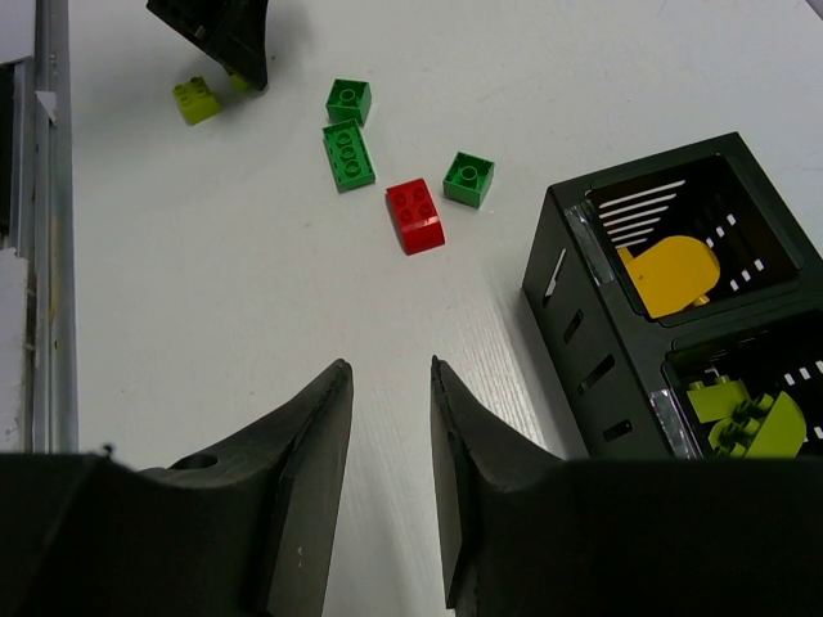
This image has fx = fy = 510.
**Question:** If a marble started at the black box near (626,365) and rolled straight toward the left edge of the photo, would it cross the photo's centre line?
**Answer:** Yes

**Question:** Does moving the black box near (626,365) to the image centre require decreasing its x-coordinate?
**Answer:** Yes

